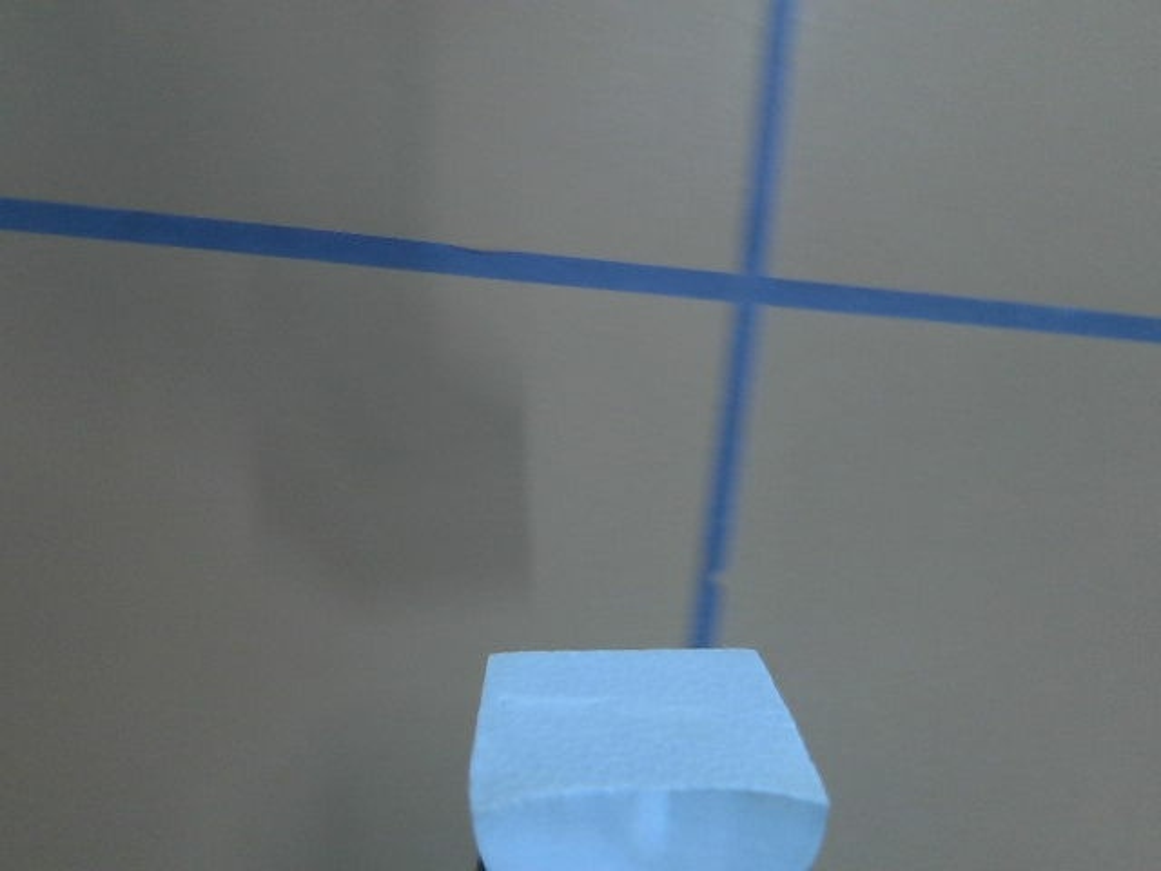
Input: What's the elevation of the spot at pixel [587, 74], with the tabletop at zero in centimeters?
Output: 0.0 centimeters.
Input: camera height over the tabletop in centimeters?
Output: 28.9 centimeters.
